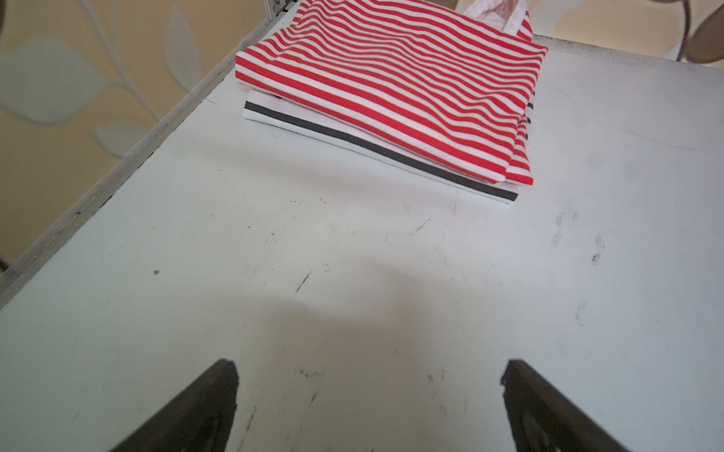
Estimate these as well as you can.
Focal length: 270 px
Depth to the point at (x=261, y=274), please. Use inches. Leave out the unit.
6.5

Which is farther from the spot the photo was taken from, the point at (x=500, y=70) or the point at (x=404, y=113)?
point at (x=500, y=70)

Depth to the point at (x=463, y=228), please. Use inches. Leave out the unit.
7.1

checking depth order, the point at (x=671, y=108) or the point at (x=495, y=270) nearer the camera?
point at (x=495, y=270)

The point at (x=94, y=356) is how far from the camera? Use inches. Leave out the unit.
5.7

